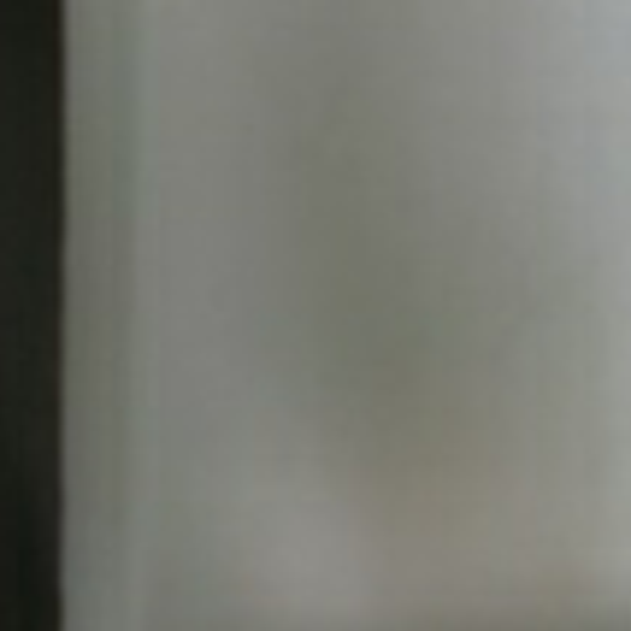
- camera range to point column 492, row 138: 14 centimetres
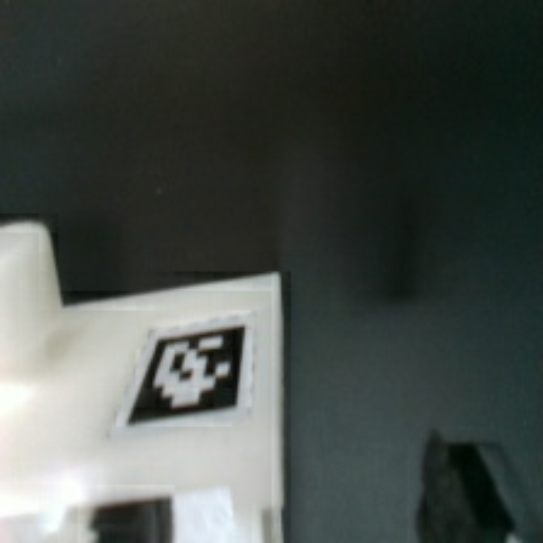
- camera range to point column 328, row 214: 10 centimetres
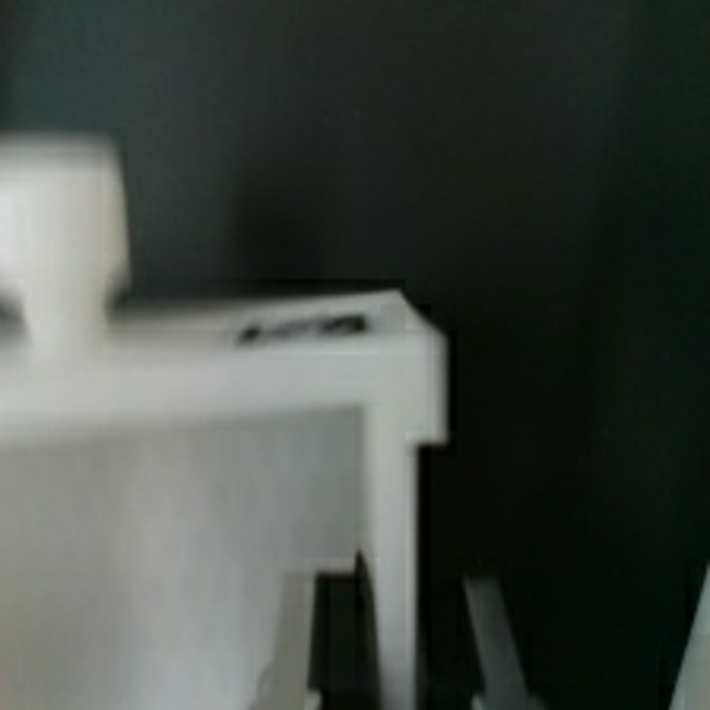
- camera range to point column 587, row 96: 9 centimetres
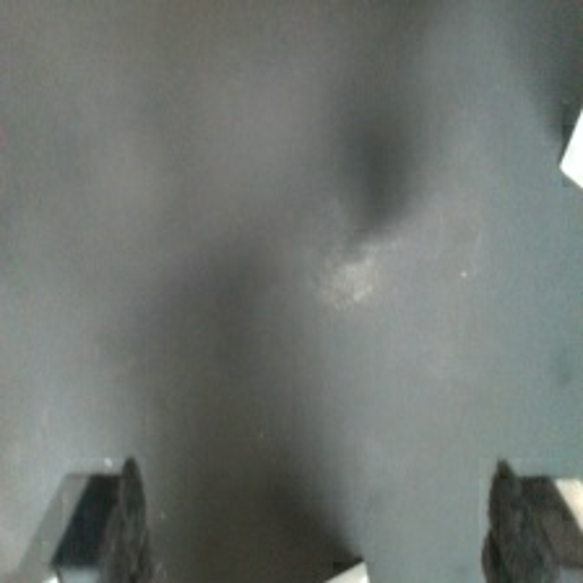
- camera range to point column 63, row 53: 8 centimetres
